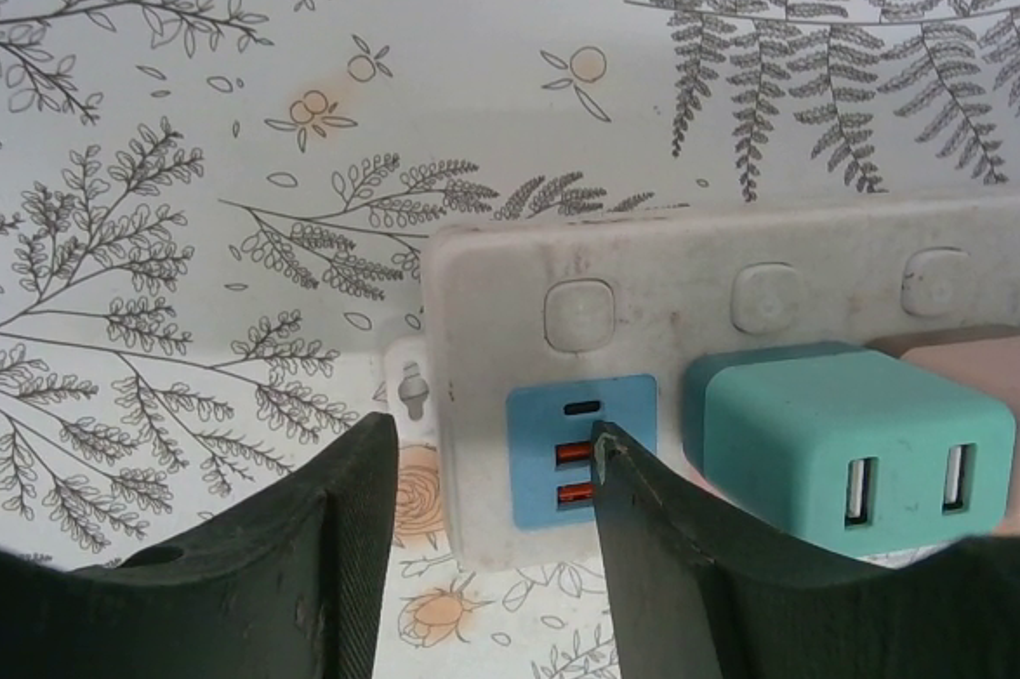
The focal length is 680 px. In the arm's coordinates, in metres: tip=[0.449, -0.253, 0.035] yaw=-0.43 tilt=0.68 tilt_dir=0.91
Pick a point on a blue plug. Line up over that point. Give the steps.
Blue plug: pixel (555, 415)
Going straight down, the gripper lands at: (490, 432)
Gap right in the image ~ 0.014 m
Gap up in the image ~ 0.004 m
Image right, in the arm's axes = (cos(yaw), sin(yaw)) = (cos(-0.43), sin(-0.43)) = (0.909, -0.417)
Image up, in the arm's axes = (-sin(yaw), cos(yaw)) = (0.417, 0.909)
Move = gap right * image right + gap up * image up = 0.014 * (0.909, -0.417) + 0.004 * (0.417, 0.909) = (0.014, -0.002) m
New position = tip + move = (0.449, -0.253) + (0.014, -0.002) = (0.463, -0.255) m
Length of the move = sqrt(0.014**2 + (-0.002)**2) = 0.014 m
Lined up before moving (within 0.02 m)? 0.014 < 0.02, so yes
